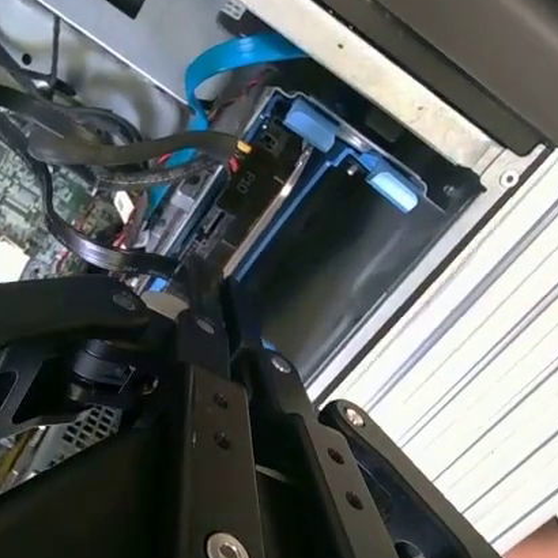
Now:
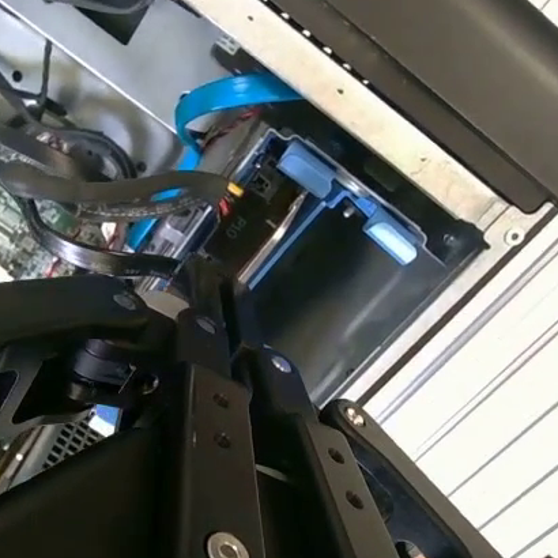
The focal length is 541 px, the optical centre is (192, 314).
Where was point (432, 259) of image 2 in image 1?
[432, 206]
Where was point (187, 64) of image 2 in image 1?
[193, 34]
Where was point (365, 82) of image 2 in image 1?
[364, 37]
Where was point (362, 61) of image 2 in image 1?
[360, 16]
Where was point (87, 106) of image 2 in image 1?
[95, 86]
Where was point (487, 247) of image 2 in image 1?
[484, 190]
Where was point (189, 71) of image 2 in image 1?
[196, 40]
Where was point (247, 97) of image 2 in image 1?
[252, 56]
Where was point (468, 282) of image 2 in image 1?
[468, 225]
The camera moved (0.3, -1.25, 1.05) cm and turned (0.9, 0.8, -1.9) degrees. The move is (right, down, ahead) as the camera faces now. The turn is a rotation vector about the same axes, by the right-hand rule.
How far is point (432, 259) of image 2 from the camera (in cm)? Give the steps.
Same point in image 1: (432, 206)
Lens distortion: small
Corrected for the turn = (432, 206) rotated by (-0.9, -0.8, 1.9) degrees = (426, 223)
Shift in y = 223 - 259 = -36 px
Pixels from centre = 223 - 314 = -91 px
Depth = (focal length × move down - pixels from centre × move ahead) / shift = (541 × (-1.25) - (-91) × 1.05) / (-36) = (-676.25 - (-95.55)) / (-36) = -580.7 / (-36) = 16.1 cm
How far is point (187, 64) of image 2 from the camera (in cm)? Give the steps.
Same point in image 1: (193, 34)
Lens distortion: small
Corrected for the turn = (193, 34) rotated by (-0.9, -0.8, 1.9) degrees = (195, 45)
Shift in y = 45 - 64 = -19 px
Pixels from centre = 45 - 314 = -269 px
Depth = (focal length × move down - pixels from centre × move ahead) / shift = (541 × (-1.25) - (-269) × 1.05) / (-19) = (-676.25 - (-282.45)) / (-19) = -393.8 / (-19) = 20.7 cm
